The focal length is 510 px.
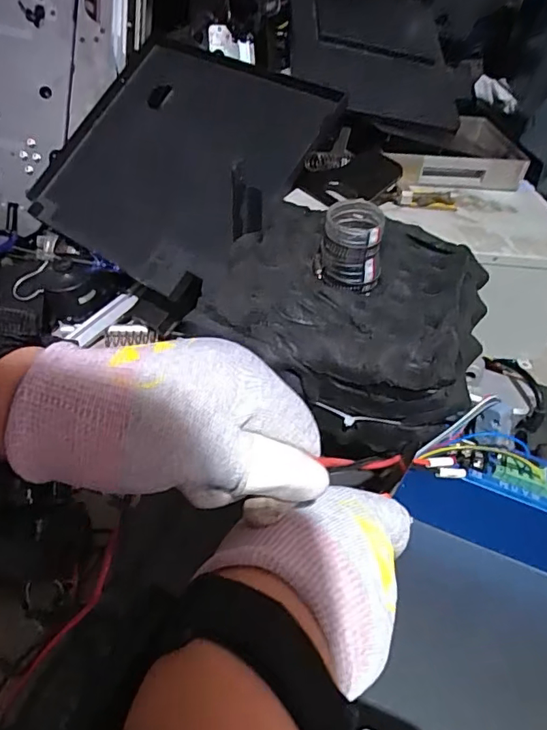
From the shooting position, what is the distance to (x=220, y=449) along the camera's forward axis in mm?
180

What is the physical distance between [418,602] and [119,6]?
118.6cm

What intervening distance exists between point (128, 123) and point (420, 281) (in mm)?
688

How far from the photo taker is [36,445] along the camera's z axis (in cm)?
17.3

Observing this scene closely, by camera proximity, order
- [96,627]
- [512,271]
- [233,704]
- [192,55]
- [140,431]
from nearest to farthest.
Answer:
[233,704] → [140,431] → [96,627] → [512,271] → [192,55]

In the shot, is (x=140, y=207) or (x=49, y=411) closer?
(x=49, y=411)

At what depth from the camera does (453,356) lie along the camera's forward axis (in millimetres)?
342

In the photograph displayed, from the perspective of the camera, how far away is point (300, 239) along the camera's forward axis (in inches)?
16.34

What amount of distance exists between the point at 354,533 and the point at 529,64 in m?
1.47

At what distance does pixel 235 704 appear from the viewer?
14.2 cm

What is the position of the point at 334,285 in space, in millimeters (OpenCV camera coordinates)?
(47, -61, 386)

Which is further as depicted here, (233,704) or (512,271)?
(512,271)

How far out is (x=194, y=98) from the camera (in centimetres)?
87.9

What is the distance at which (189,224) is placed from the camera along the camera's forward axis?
0.78 m

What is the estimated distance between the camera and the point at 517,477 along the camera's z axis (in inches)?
14.45

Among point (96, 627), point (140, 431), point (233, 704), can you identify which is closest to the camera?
point (233, 704)

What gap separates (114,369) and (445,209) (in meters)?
0.68

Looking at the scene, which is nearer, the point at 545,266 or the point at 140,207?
the point at 545,266

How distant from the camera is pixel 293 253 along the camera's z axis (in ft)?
1.32

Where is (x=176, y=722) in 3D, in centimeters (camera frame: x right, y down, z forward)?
(-2.7, 10.0, 14.1)

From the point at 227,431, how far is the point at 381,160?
68.6cm

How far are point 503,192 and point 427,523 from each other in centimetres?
63.0

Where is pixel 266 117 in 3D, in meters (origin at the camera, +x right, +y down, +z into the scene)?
(-0.011, -0.395, 0.808)
